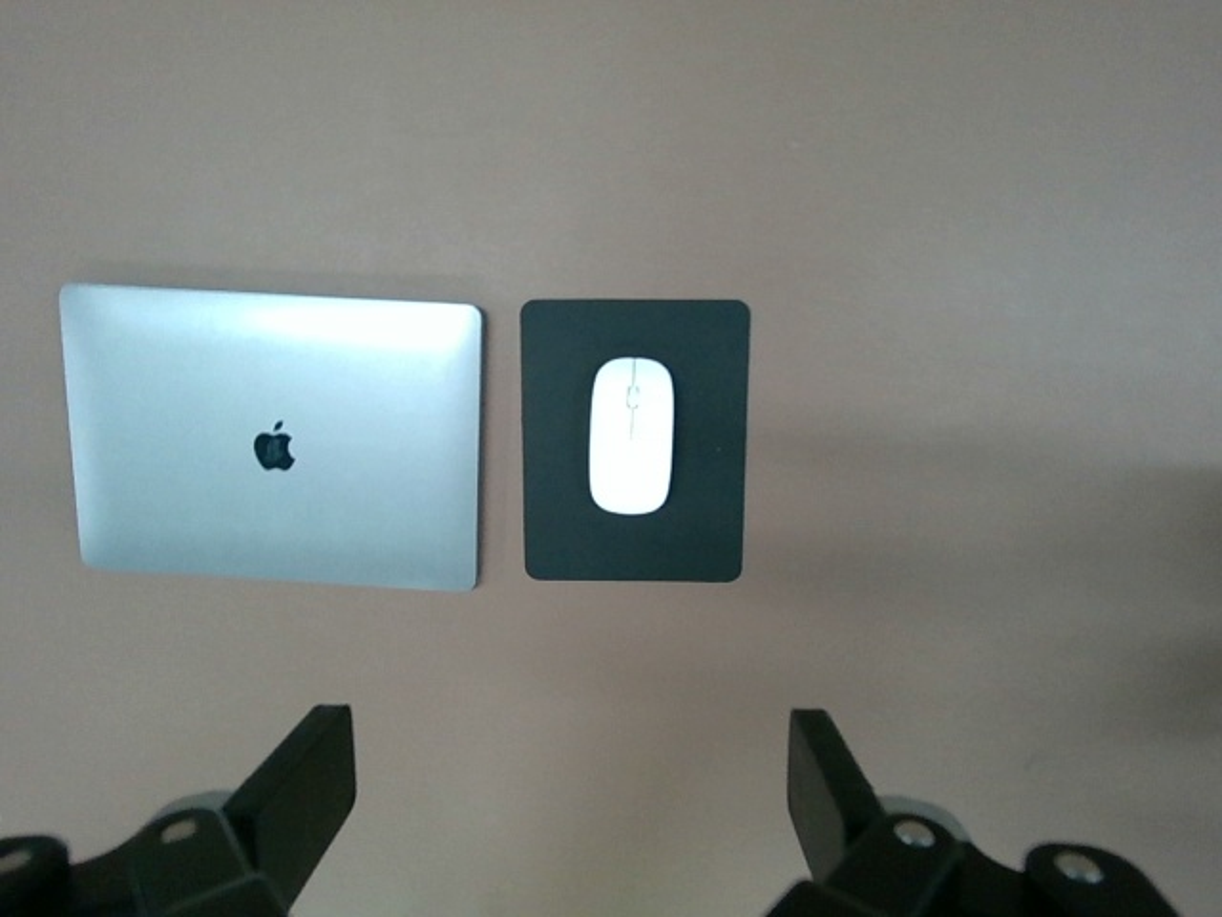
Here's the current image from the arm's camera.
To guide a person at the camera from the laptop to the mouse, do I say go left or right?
right

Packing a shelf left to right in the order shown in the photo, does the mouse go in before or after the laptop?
after

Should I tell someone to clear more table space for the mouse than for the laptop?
no

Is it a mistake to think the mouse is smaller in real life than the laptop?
no

